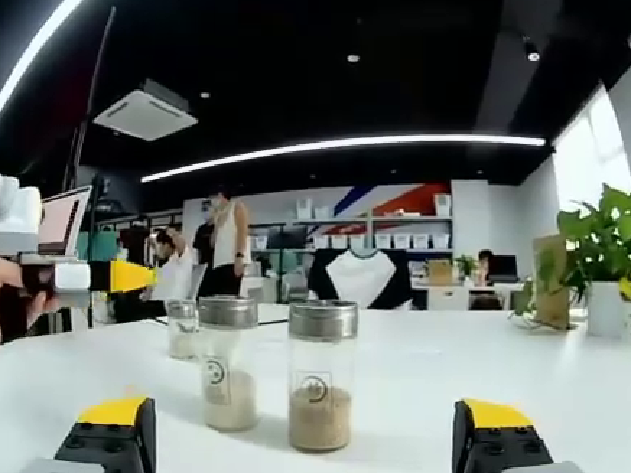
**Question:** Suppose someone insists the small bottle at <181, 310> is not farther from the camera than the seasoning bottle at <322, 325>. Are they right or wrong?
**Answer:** wrong

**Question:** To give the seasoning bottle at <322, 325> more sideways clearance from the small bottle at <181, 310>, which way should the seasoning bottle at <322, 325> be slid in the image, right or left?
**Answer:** right

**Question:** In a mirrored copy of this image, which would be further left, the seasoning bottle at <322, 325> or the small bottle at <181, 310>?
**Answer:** the seasoning bottle

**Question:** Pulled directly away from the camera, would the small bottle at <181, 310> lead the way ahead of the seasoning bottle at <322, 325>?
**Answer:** yes

